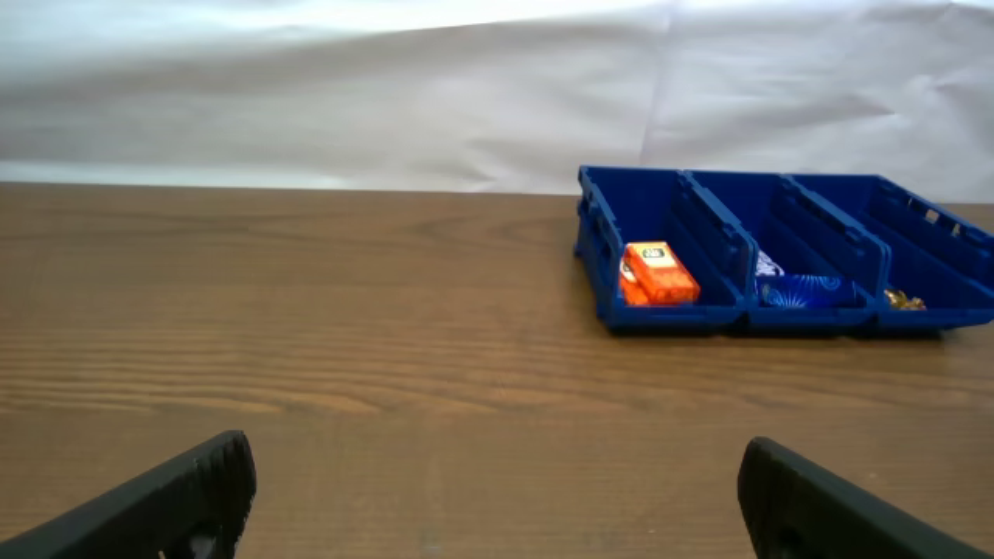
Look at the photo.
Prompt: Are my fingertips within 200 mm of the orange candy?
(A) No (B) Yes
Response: (A)

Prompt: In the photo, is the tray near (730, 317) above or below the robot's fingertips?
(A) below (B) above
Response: (B)

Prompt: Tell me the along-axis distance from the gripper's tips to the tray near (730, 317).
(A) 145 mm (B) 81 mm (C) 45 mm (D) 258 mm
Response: (D)

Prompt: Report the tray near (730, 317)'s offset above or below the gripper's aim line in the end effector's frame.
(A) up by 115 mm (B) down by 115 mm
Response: (B)

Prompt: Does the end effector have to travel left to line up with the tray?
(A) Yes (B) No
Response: (B)

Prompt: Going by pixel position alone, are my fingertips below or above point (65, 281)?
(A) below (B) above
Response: (A)

